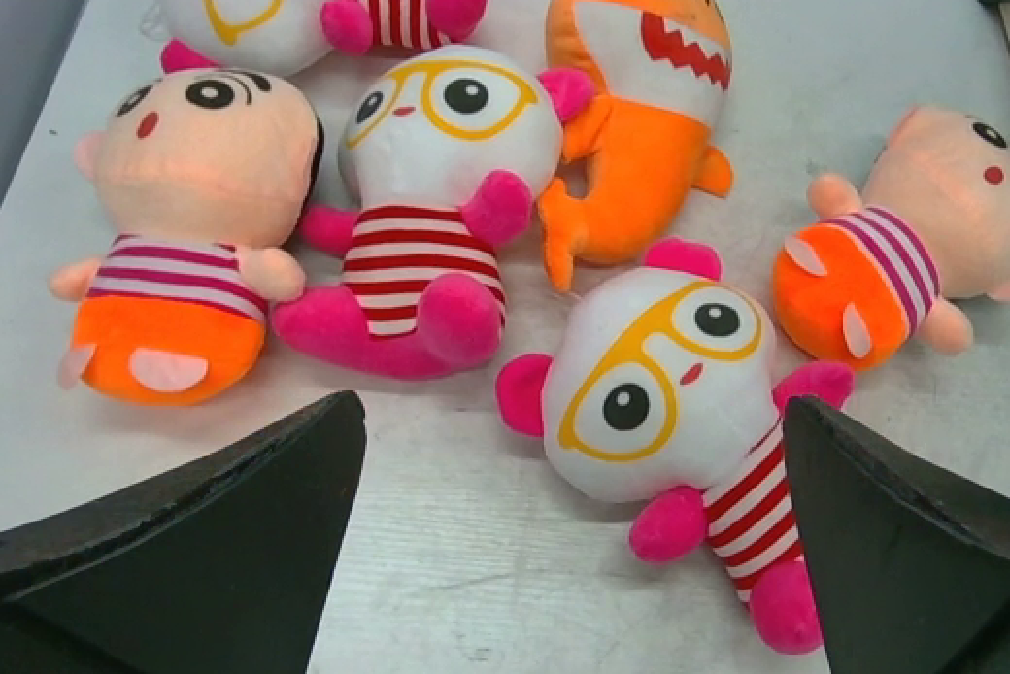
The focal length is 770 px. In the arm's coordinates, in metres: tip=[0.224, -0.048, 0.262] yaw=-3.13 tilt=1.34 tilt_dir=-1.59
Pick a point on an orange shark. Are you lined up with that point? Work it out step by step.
Orange shark: at (636, 101)
Spot straight below the gripper: (524, 575)
Gap right in the image ≈ 0.045 m
Gap up in the image ≈ 0.246 m
Image right, in the arm's axes = (cos(yaw), sin(yaw)) = (cos(-3.13), sin(-3.13)) = (-1.000, -0.012)
Image up, in the arm's axes = (-sin(yaw), cos(yaw)) = (0.012, -1.000)
Move = gap right × image right + gap up × image up = 0.045 × (-1.000, -0.012) + 0.246 × (0.012, -1.000) = (-0.042, -0.247) m
New position = tip + move = (0.224, -0.048) + (-0.042, -0.247) = (0.182, -0.295) m
Distance to move = √((-0.042)² + (-0.247)²) = 0.251 m
Lined up (within 0.02 m)? 0.251 ≥ 0.02, so no
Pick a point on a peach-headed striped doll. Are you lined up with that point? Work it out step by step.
Peach-headed striped doll: at (189, 218)
Spot straight below the gripper: (524, 575)
Gap right in the image ≈ -0.164 m
Gap up in the image ≈ 0.141 m
Image right, in the arm's axes = (cos(yaw), sin(yaw)) = (cos(-3.13), sin(-3.13)) = (-1.000, -0.012)
Image up, in the arm's axes = (-sin(yaw), cos(yaw)) = (0.012, -1.000)
Move = gap right × image right + gap up × image up = -0.164 × (-1.000, -0.012) + 0.141 × (0.012, -1.000) = (0.166, -0.139) m
New position = tip + move = (0.224, -0.048) + (0.166, -0.139) = (0.390, -0.187) m
Distance to move = √(0.166² + (-0.139)²) = 0.217 m
Lined up (within 0.02 m)? 0.217 ≥ 0.02, so no
